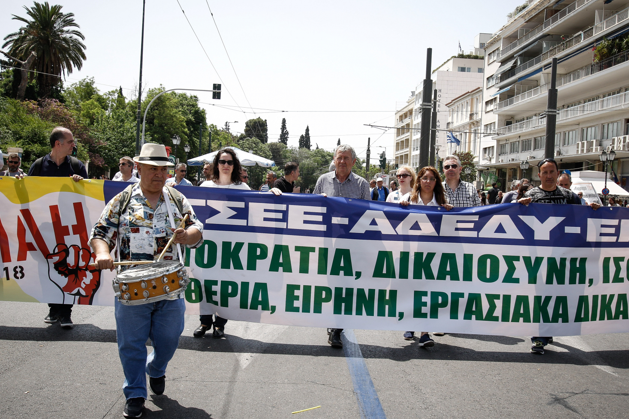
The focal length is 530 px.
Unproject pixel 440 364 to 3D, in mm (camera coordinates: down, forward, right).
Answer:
(1425, 4848, 1162)

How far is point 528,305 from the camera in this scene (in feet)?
17.7

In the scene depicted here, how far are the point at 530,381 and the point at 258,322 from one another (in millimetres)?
2617

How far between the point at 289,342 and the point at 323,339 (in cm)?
41

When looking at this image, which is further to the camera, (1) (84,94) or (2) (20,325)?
(1) (84,94)

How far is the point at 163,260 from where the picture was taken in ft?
11.8

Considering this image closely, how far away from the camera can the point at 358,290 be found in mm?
5428

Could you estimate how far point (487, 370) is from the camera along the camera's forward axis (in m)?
4.72

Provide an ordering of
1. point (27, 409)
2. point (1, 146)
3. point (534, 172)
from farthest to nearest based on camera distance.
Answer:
point (534, 172)
point (1, 146)
point (27, 409)

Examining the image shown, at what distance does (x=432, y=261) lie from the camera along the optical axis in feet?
17.9

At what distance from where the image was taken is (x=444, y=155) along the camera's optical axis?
72813mm

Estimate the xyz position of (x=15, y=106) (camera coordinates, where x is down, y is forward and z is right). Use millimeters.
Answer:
(-7015, 36186, -20376)

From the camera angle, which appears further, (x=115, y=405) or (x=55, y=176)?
(x=55, y=176)

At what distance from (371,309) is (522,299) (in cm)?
156

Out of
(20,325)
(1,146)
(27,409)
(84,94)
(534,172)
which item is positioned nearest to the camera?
(27,409)

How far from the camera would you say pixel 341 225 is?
5557mm

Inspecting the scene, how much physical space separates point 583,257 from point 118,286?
4.61 meters

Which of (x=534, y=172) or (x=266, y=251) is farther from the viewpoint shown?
(x=534, y=172)

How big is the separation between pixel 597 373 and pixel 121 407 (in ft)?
13.2

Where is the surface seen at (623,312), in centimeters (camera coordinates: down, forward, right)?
(110, 556, 328)

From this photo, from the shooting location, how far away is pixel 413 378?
4420mm

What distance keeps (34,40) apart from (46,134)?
12.9 metres

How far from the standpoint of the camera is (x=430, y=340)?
5331mm
